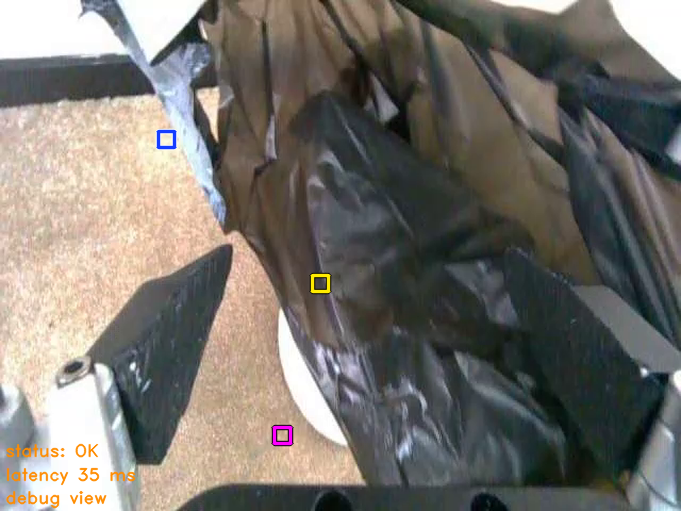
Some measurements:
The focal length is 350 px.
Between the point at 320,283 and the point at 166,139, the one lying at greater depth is the point at 166,139.
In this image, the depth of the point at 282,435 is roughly 15.7 inches.
